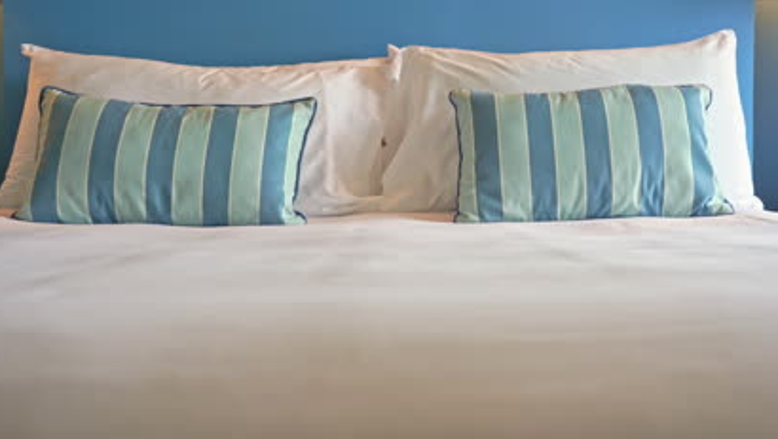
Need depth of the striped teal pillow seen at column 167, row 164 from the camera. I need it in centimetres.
Roughly 207.8 centimetres.

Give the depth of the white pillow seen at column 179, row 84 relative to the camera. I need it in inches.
It's 92.4 inches away.

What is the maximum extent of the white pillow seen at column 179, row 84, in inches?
Around 27.7 inches long.

